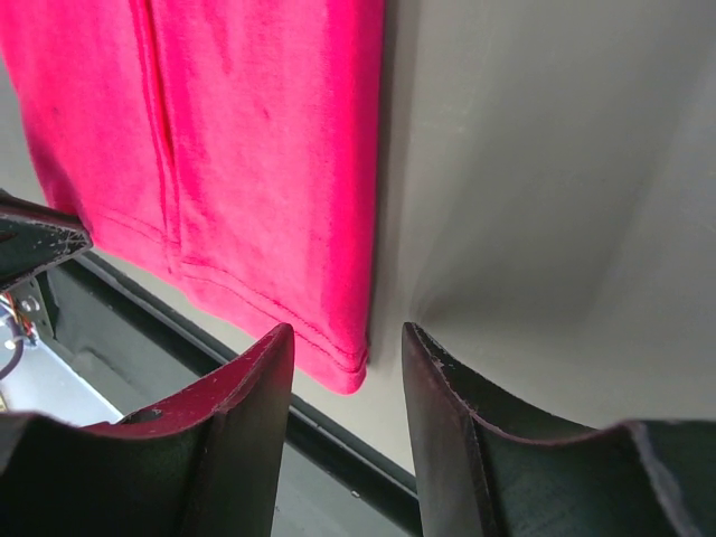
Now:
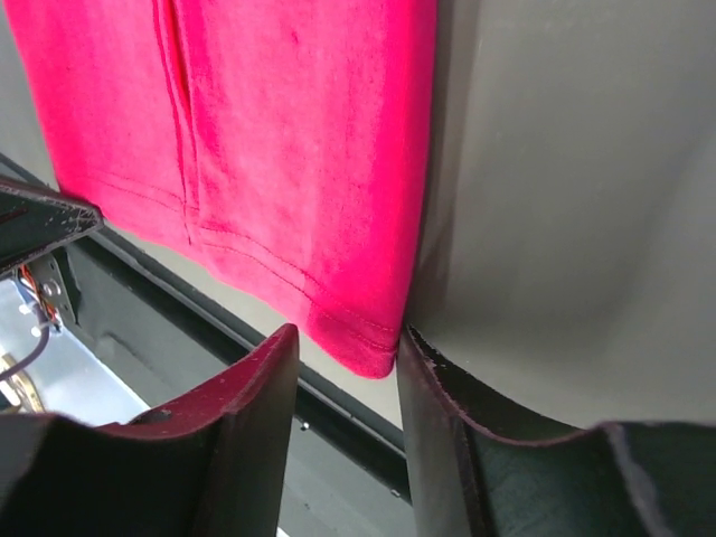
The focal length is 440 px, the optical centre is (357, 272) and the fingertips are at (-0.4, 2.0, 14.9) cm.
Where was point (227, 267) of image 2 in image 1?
[206, 297]
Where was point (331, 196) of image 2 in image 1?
[298, 242]
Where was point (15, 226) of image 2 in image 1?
[2, 250]
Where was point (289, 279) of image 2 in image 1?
[262, 308]
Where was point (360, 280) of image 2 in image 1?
[325, 314]
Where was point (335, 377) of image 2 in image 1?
[303, 392]
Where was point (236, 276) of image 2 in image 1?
[214, 305]
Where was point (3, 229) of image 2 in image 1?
out of view
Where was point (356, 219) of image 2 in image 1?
[318, 265]
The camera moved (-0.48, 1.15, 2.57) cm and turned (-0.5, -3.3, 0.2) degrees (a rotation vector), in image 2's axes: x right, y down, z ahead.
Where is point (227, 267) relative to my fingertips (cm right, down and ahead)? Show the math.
Same point in image 1: (206, 297)
Lens distortion: small
Without the rotation = (206, 297) rotated by (0.5, 3.3, -0.2) degrees = (234, 293)
Shift in y = 293 - 267 = 26 px
Pixels from centre = 293 - 272 = 21 px
Depth = (focal length · move down - pixels from centre · move ahead) / shift = (440 · 1.15 - 21 · 2.57) / 26 = (506 - 53.97) / 26 = 452.03 / 26 = 17.4 cm
Right of the camera = (x - centre x) · depth / focal length = (227 - 357) · 17.4 / 440 = -5.1 cm
Down from the camera = (y - centre y) · depth / focal length = (267 - 272) · 17.4 / 440 = -0.2 cm
From the fingertips = (right, down, depth) - fingertips = (-5.1, -0.2, 17.4) - (-0.4, 2.0, 14.9) = (-4.7, -2.2, 2.5) cm
Between the fingers? no
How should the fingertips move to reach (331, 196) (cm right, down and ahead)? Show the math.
Same point in image 1: (298, 242)
Lens distortion: small
Without the rotation = (298, 242) rotated by (0.5, 3.3, -0.2) degrees = (323, 238)
Shift in y = 238 - 196 = 42 px
Pixels from centre = 238 - 272 = -34 px
Depth = (focal length · move down - pixels from centre · move ahead) / shift = (440 · 1.15 - (-34) · 2.57) / 42 = (506 - (-87.38)) / 42 = 593.38 / 42 = 14.1 cm
Right of the camera = (x - centre x) · depth / focal length = (331 - 357) · 14.1 / 440 = -0.8 cm
Down from the camera = (y - centre y) · depth / focal length = (196 - 272) · 14.1 / 440 = -2.4 cm
From the fingertips = (right, down, depth) - fingertips = (-0.8, -2.4, 14.1) - (-0.4, 2.0, 14.9) = (-0.4, -4.4, -0.8) cm
Between the fingers? no
